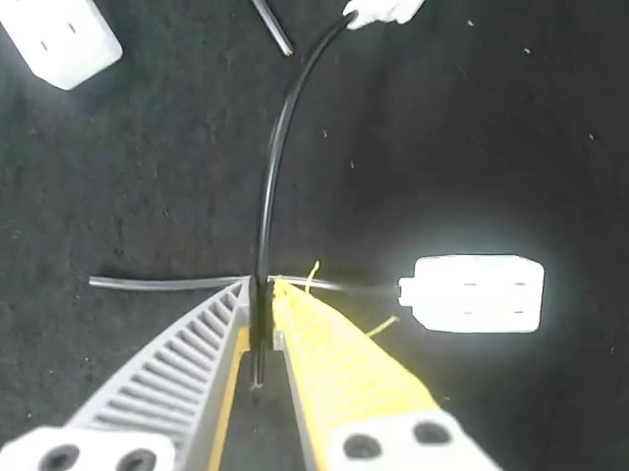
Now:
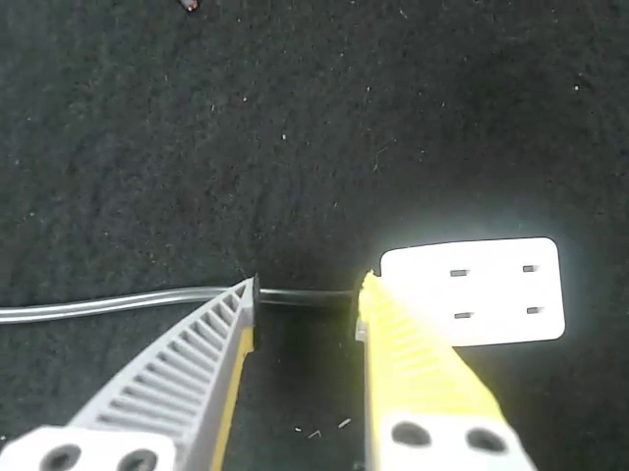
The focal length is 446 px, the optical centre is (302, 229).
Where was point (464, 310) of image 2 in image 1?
[469, 310]
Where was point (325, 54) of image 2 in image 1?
[392, 99]
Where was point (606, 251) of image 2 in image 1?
[583, 267]
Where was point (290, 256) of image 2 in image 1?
[350, 254]
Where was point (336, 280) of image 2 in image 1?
[381, 273]
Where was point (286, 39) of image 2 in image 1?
[362, 84]
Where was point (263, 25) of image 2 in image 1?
[345, 71]
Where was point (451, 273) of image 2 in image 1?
[464, 283]
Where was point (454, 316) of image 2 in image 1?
[462, 312]
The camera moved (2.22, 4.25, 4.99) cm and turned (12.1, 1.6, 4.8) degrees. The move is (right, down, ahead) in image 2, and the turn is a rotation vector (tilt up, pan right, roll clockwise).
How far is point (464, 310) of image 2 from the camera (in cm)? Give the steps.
Same point in image 1: (469, 310)
Lens distortion: small
Corrected for the turn = (469, 310) rotated by (-12.1, -1.6, -4.8) degrees = (475, 396)
Parallax in y = 396 - 310 = 86 px
Pixels from centre = 396 - 229 = 167 px
Depth = (focal length * move down - pixels from centre * move ahead) / parallax = (446 * 4.25 - 167 * 4.99) / 86 = (1895.5 - 833.33) / 86 = 1062.17 / 86 = 12.4 cm
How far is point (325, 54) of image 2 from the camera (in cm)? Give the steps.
Same point in image 1: (392, 99)
Lens distortion: small
Corrected for the turn = (392, 99) rotated by (-12.1, -1.6, -4.8) degrees = (369, 191)
Parallax in y = 191 - 54 = 137 px
Pixels from centre = 191 - 229 = -38 px
Depth = (focal length * move down - pixels from centre * move ahead) / parallax = (446 * 4.25 - (-38) * 4.99) / 137 = (1895.5 - (-189.62)) / 137 = 2085.12 / 137 = 15.2 cm
